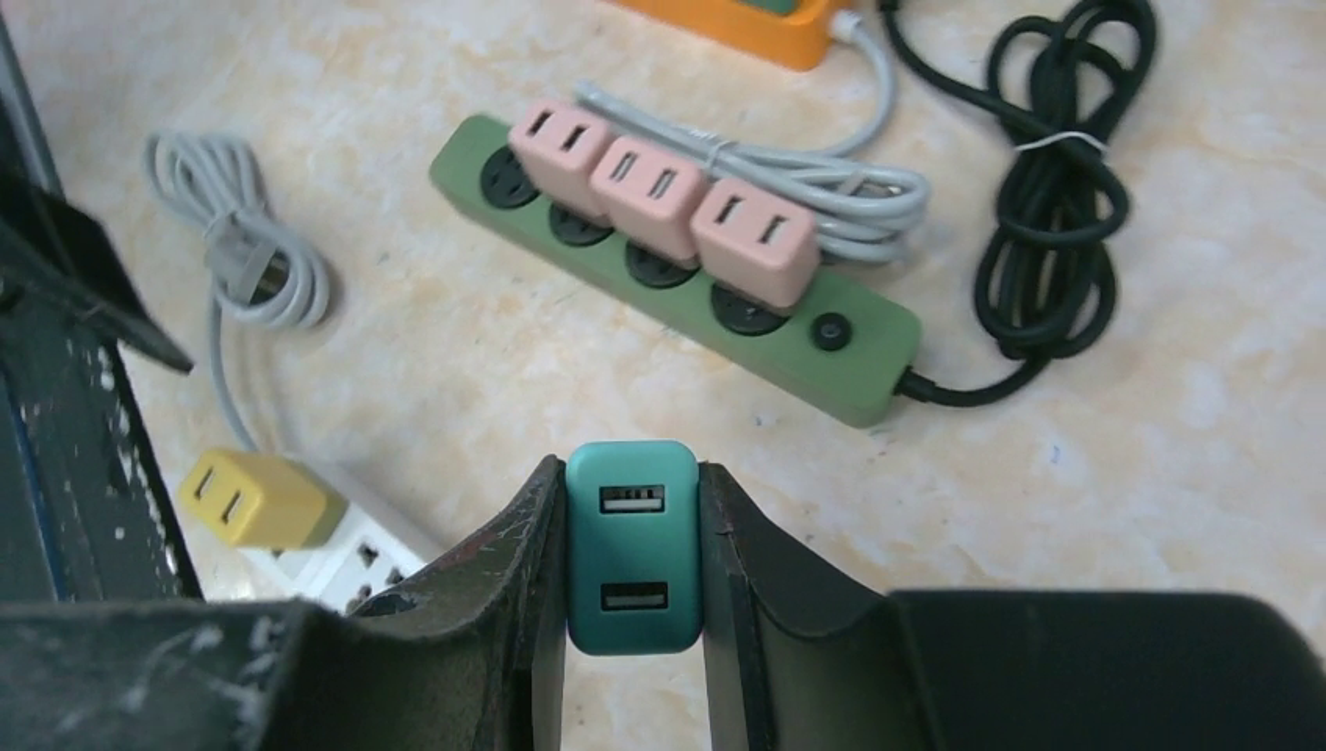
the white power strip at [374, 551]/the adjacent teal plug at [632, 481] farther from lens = white power strip
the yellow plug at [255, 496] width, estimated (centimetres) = 3.8
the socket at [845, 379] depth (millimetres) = 260
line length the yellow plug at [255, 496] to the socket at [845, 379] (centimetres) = 22.7
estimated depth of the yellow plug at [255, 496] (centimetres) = 25.1
